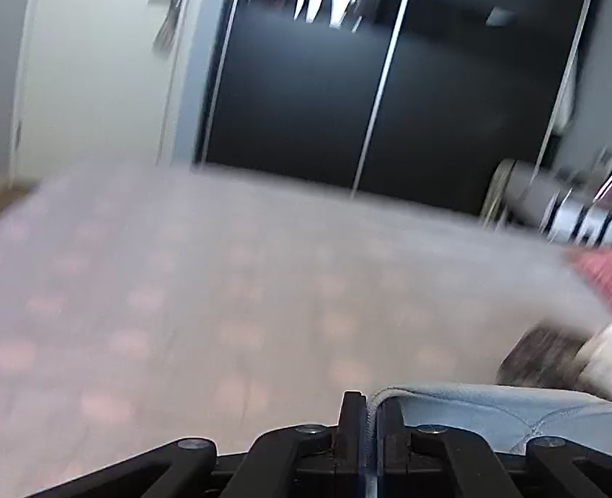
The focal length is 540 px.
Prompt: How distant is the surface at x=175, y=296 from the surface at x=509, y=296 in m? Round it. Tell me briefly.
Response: Close to 0.8 m.

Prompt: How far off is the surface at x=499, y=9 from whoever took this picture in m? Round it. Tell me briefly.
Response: Approximately 2.3 m.

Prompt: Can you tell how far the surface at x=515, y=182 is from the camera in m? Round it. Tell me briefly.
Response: It's about 2.2 m away.

